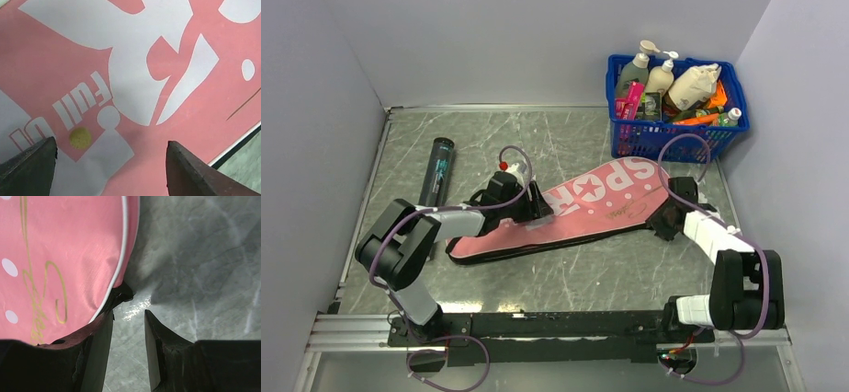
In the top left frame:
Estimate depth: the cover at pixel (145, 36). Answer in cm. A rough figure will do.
18 centimeters
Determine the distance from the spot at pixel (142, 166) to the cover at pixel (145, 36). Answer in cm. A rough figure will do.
8 centimeters
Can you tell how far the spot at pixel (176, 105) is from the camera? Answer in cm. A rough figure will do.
20 centimeters
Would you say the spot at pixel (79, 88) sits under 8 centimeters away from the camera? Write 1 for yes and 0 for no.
0
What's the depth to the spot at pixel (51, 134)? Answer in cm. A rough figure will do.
15 centimeters
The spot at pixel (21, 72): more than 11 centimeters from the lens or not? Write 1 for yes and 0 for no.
1
